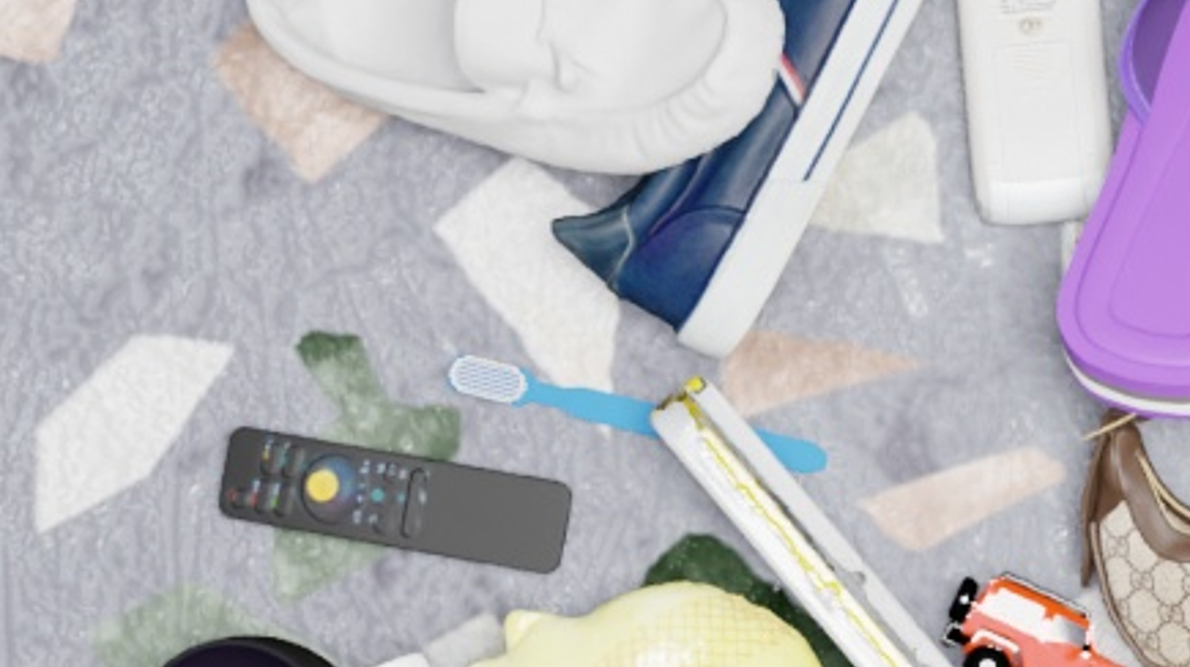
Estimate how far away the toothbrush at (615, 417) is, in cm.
107.1
